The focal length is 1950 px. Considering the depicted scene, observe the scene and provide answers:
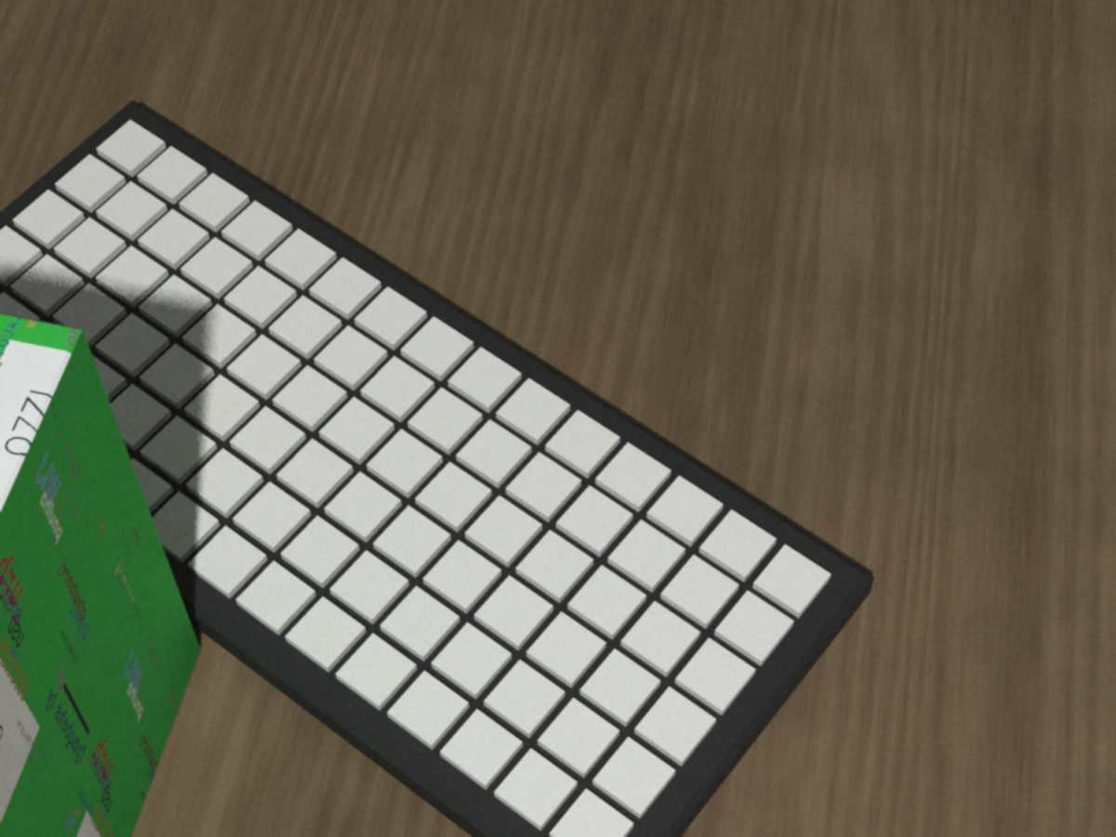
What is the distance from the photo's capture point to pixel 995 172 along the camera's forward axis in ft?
2.174

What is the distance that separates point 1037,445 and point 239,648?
0.823ft

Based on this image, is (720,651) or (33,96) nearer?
(720,651)

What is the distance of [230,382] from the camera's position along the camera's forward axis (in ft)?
1.962

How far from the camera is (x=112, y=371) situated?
60.1 cm

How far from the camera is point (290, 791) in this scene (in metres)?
0.544

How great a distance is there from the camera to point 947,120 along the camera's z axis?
67.5 centimetres

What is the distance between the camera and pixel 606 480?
0.578 metres

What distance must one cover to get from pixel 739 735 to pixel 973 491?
0.116 metres

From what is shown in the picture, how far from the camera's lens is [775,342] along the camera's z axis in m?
0.625

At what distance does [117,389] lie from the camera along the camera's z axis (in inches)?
23.57

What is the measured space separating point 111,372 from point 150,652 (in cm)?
11.3

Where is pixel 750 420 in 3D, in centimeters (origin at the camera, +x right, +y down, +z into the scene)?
(6.0, 0.1, 60.9)

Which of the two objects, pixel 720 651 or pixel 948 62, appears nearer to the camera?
pixel 720 651

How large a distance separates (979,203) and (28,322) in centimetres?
34.6

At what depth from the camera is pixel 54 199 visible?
0.637m

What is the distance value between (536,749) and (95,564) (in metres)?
0.137

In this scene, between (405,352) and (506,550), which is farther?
(405,352)

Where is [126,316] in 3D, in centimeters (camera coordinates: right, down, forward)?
(-13.6, -3.2, 61.5)

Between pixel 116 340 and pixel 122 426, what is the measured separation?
0.105ft

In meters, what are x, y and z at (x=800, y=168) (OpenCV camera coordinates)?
(0.083, -0.085, 0.664)

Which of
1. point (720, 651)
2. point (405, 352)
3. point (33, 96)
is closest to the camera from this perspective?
point (720, 651)

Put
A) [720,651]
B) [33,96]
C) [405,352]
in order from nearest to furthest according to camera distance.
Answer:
[720,651], [405,352], [33,96]
